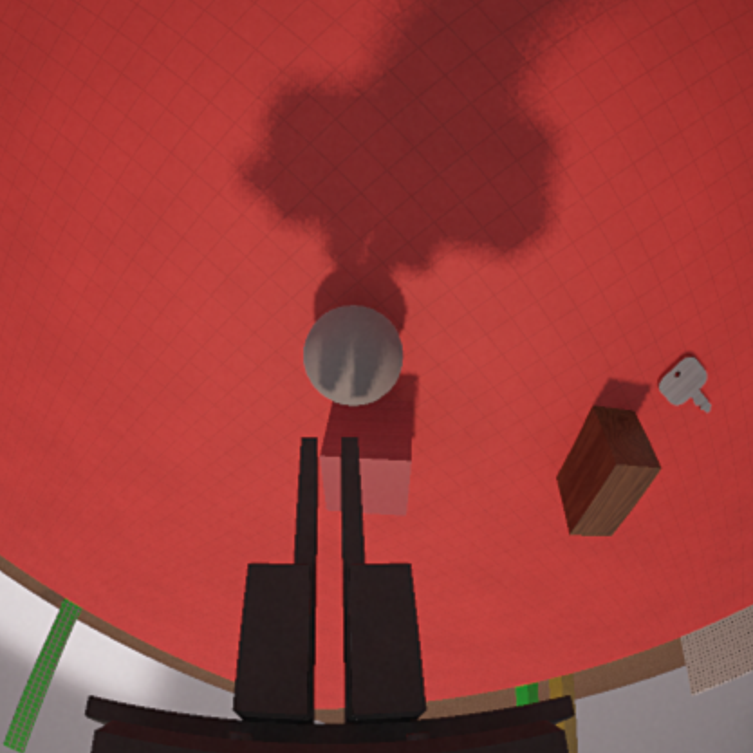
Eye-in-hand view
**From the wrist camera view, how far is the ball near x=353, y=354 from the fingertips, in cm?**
3.7

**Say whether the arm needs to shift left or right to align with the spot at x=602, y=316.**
right

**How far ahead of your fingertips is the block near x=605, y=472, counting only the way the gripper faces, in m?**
0.012

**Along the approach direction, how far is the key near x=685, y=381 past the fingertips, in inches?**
1.5

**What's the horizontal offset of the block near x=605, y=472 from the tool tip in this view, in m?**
right by 0.125

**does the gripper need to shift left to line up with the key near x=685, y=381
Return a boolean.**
false

